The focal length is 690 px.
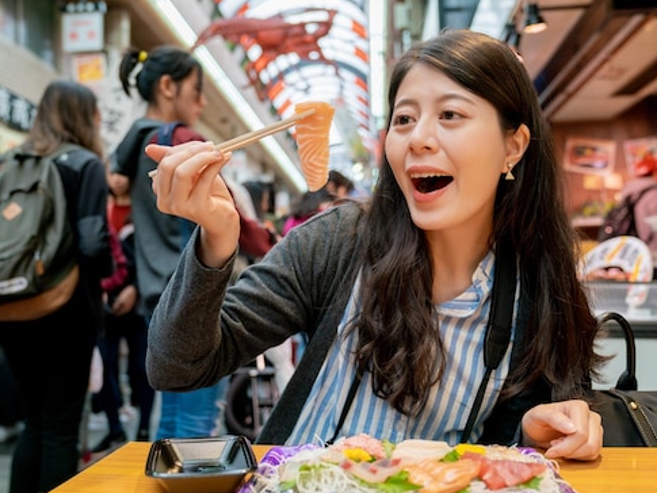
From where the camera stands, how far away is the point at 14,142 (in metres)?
8.39

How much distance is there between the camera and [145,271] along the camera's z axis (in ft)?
7.95

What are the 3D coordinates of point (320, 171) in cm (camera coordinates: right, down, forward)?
(-2, -16, 147)

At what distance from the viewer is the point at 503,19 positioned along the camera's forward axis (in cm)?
500

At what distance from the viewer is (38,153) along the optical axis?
2.52m

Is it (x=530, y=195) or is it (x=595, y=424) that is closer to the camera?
(x=595, y=424)

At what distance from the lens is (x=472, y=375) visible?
1403 millimetres

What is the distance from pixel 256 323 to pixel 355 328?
0.20m

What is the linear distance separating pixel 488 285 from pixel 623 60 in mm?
5766

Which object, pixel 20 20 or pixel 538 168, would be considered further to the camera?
pixel 20 20

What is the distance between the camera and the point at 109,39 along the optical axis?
1010 cm

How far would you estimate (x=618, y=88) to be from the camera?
7494 mm

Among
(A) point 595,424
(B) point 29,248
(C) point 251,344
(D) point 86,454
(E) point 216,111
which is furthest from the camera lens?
(E) point 216,111

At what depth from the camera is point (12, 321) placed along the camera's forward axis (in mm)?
2391

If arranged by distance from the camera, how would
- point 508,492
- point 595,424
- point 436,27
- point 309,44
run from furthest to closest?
1. point 436,27
2. point 309,44
3. point 595,424
4. point 508,492

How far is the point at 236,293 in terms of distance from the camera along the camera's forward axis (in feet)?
4.64

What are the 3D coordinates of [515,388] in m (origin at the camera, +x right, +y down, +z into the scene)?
(0.37, 0.28, 1.38)

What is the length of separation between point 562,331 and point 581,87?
252 inches

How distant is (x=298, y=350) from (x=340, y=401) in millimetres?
3110

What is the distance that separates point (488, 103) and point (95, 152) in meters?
1.81

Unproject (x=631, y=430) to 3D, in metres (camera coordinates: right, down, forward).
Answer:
(0.58, 0.35, 1.32)

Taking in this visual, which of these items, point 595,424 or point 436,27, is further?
point 436,27

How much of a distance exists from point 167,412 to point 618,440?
67.8 inches
